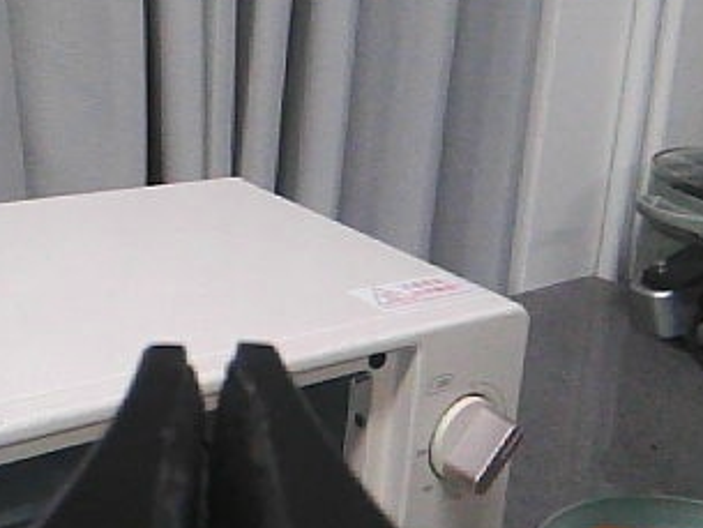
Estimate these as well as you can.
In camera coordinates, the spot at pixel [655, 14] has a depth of 1.081 meters.
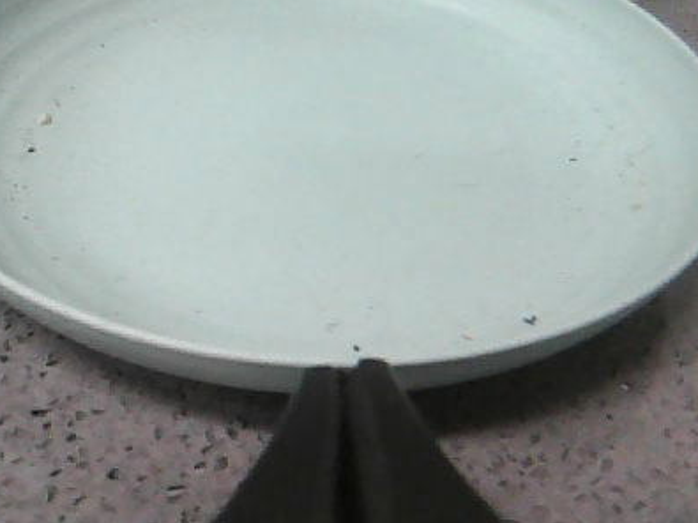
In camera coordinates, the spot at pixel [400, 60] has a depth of 0.264 meters.
